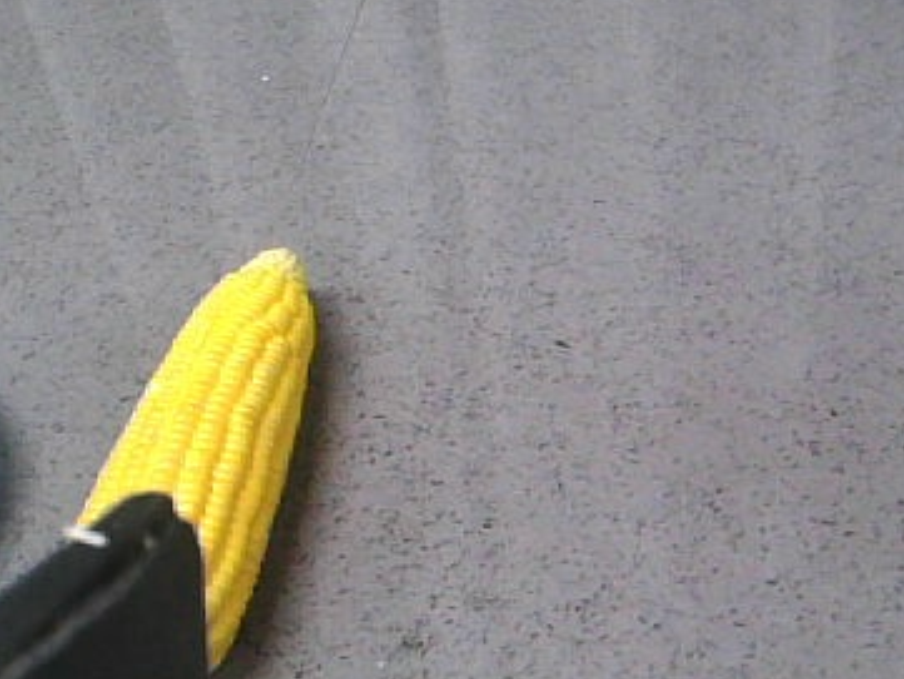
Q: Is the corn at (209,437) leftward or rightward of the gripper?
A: The corn at (209,437)? left.
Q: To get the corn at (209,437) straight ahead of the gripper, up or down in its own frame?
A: It's down.
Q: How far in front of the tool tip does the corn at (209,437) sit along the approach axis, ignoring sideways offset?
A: Estimated 8.4 inches.
